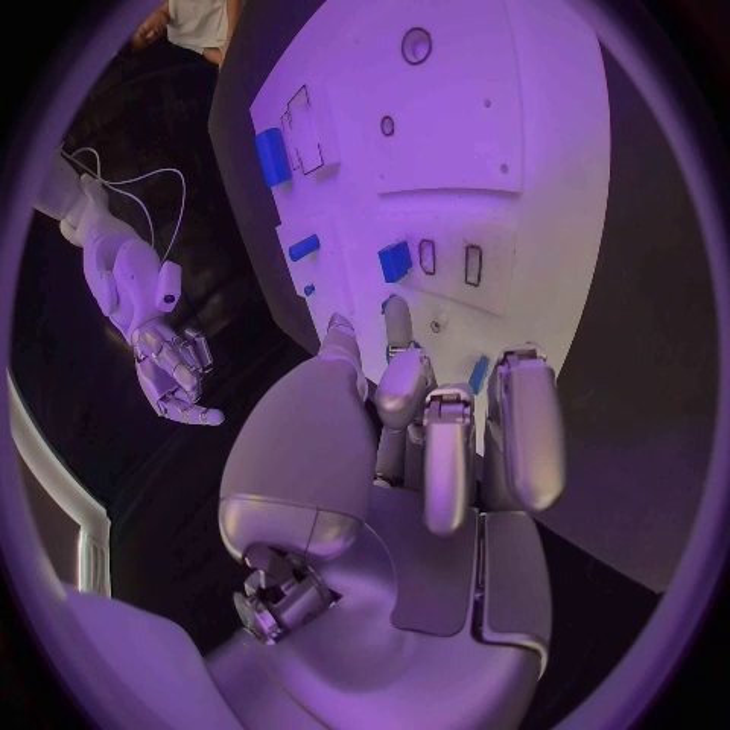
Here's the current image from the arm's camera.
Determine whether pixel x=311, y=184 is positioned farther from the camera than pixel x=268, y=254. Format: JSON

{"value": false}

What is the distance between the camera and pixel x=300, y=239, in inches? Format: JSON

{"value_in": 10.2}

Quick one: depth of pixel x=212, y=210, in inches? Format: JSON

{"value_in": 28.1}

camera to pixel x=470, y=174 distance pls
Give it in inches. Format: JSON

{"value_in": 3.8}

camera to pixel x=493, y=276 distance pls
Give it in inches. Format: JSON

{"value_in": 4.8}

How far into the scene is pixel x=422, y=227, counting from the camera, in inches? Format: JSON

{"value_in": 5.6}

Work out how far pixel x=470, y=174 is from pixel x=268, y=254. Give it in inches. Format: JSON

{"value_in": 17.3}

